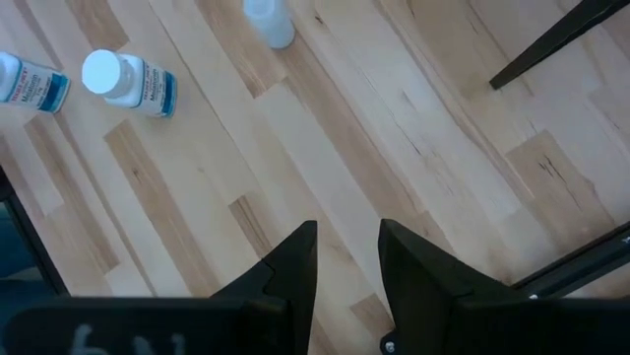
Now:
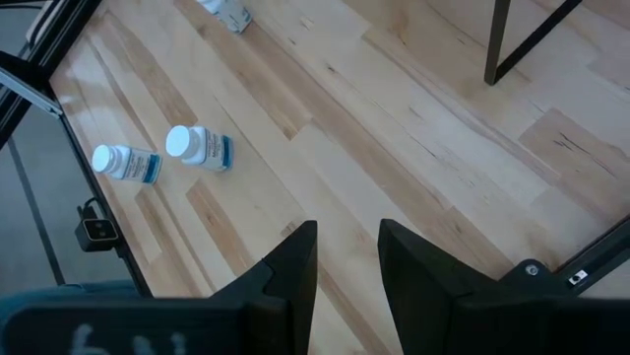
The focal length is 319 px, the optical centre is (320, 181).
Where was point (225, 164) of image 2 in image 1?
[166, 110]
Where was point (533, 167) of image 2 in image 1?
[512, 185]
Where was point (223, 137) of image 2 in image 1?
[166, 74]
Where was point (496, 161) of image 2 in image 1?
[479, 172]
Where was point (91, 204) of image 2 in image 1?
out of view
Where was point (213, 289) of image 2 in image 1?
[135, 258]
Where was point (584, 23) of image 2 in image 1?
[597, 45]
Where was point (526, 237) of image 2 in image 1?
[488, 252]
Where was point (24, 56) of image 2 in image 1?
out of view
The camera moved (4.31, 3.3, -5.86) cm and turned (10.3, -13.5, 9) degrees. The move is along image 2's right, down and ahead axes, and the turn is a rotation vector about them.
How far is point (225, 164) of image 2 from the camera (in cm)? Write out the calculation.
Same point in image 1: (166, 110)
Lens distortion: small
Without the rotation = (166, 110) rotated by (-10.3, 13.5, -9) degrees = (248, 189)
Parallax in y = 189 - 164 = 25 px
Pixels from centre = 189 - 181 = 8 px
Depth = (focal length * move down - pixels from centre * move ahead) / parallax = (319 * 3.3 - 8 * (-5.86)) / 25 = (1052.7 - (-46.88)) / 25 = 1099.58 / 25 = 44.0 cm
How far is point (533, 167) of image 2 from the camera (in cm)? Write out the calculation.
Same point in image 1: (512, 185)
Lens distortion: small
Without the rotation = (512, 185) rotated by (-10.3, 13.5, -9) degrees = (640, 206)
Parallax in x = 640 - 533 = 107 px
Pixels from centre = 640 - 320 = 320 px
Depth = (focal length * move right - pixels from centre * move ahead) / parallax = (319 * 4.31 - 320 * (-5.86)) / 107 = (1374.89 - (-1875.2)) / 107 = 3250.09 / 107 = 30.4 cm
